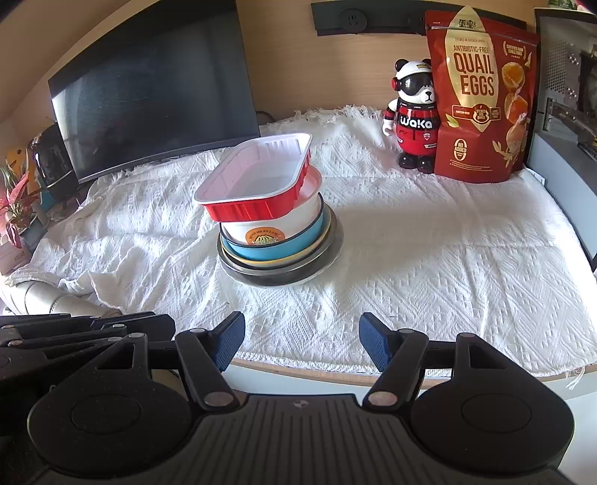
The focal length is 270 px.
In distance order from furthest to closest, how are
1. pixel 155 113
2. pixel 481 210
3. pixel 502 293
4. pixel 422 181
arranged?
1. pixel 155 113
2. pixel 422 181
3. pixel 481 210
4. pixel 502 293

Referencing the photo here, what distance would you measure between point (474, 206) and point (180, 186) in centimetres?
62.4

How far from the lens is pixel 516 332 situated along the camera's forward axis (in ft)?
0.875

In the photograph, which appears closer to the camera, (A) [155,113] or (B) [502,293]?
(B) [502,293]

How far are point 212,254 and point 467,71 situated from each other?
564mm

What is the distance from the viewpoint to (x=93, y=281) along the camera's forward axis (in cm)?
41.8

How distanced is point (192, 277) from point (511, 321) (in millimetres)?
481

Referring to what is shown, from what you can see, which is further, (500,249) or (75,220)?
(75,220)

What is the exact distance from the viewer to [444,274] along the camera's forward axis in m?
0.356

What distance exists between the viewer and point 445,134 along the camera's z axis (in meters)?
0.466

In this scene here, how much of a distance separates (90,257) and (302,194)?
0.568 m

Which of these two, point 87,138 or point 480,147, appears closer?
point 480,147

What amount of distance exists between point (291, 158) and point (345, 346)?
266mm

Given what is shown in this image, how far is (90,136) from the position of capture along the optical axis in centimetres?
62.8

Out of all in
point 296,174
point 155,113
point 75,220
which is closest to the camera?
point 296,174

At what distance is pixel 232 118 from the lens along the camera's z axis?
0.555 metres

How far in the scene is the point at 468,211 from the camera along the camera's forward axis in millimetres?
440

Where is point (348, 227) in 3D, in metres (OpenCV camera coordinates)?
(0.080, -0.040, 0.463)

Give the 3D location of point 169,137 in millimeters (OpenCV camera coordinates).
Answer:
(-334, -288, 613)

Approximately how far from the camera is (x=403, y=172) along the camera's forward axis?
1.823 feet

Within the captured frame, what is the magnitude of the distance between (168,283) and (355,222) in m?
0.333

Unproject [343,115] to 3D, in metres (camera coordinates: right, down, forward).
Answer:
(0.100, -0.318, 0.595)

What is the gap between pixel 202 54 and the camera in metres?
0.461
